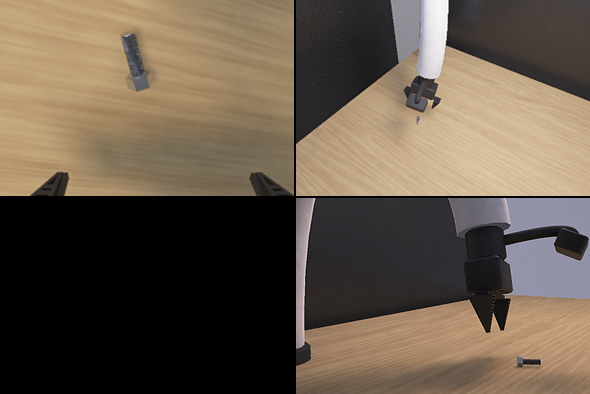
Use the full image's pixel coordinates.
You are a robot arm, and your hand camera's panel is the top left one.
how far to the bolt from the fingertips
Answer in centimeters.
5.3
